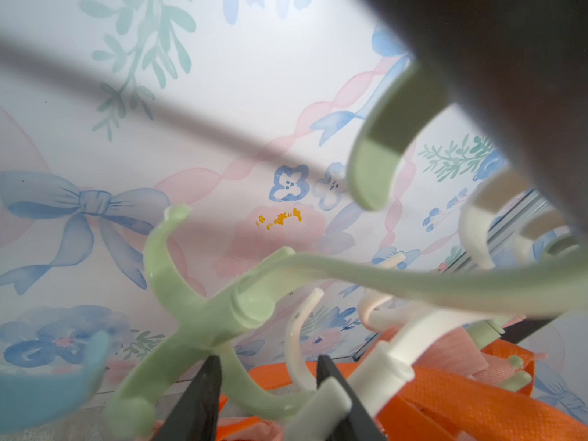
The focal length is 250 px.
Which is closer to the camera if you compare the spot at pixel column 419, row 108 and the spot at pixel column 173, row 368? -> the spot at pixel column 419, row 108
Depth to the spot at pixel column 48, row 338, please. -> 304 millimetres
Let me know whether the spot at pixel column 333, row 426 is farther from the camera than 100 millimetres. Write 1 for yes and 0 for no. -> 0
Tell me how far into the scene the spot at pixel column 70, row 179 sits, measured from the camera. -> 215 millimetres
